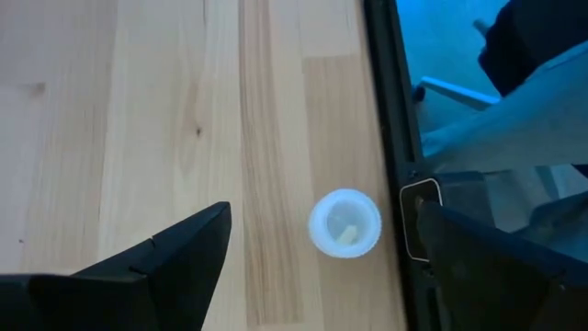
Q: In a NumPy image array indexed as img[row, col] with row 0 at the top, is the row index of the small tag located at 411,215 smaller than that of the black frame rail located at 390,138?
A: no
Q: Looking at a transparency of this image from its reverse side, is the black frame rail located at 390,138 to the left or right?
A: left
